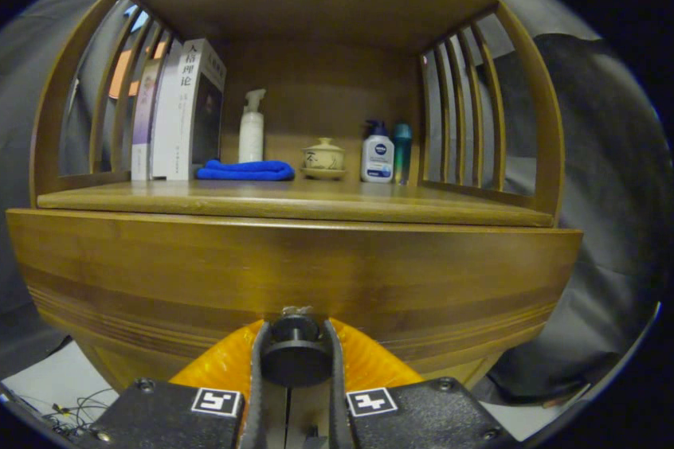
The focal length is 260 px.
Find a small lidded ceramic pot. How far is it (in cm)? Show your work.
Pixel: (323, 158)
Edge pixels: (303, 157), (344, 159)
Size in the image = sqrt((344 - 303)^2 + (159 - 157)^2) = 41 px
Physical size ≈ 6.9 cm
Depth = focal length * physical size / size in the image = 260 * 6.9 / 41 = 43.8 cm
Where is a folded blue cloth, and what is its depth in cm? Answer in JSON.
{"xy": [246, 169], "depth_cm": 35.2}
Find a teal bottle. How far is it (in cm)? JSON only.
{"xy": [402, 148], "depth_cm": 46.7}
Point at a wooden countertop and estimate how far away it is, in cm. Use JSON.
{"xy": [342, 206], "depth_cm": 15.6}
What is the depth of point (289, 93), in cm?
45.7
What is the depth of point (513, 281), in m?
0.16
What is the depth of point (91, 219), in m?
0.13
